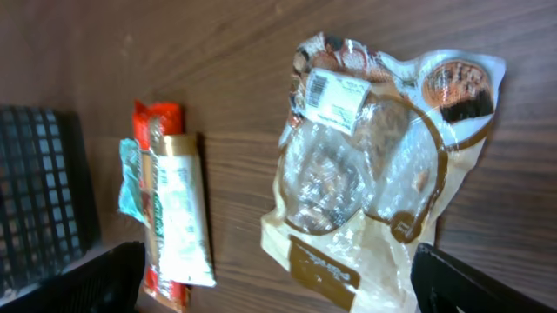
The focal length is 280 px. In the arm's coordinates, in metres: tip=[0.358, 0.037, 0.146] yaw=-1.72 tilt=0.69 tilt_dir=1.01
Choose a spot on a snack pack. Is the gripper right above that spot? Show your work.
Snack pack: at (392, 116)
Spot straight below the gripper: (391, 180)
Gap right in the image ≈ -0.002 m
Gap up in the image ≈ 0.045 m
Image right, in the arm's axes = (cos(yaw), sin(yaw)) = (cos(-1.72), sin(-1.72)) = (-0.149, -0.989)
Image up, in the arm's axes = (-sin(yaw), cos(yaw)) = (0.989, -0.149)
Move = gap right × image right + gap up × image up = -0.002 × (-0.149, -0.989) + 0.045 × (0.989, -0.149) = (0.045, -0.005) m
New position = tip + move = (0.358, 0.037) + (0.045, -0.005) = (0.403, 0.032) m
Length of the move = √(0.045² + (-0.005)²) = 0.045 m
Lined up (within 0.02 m)? 0.045 ≥ 0.02, so no
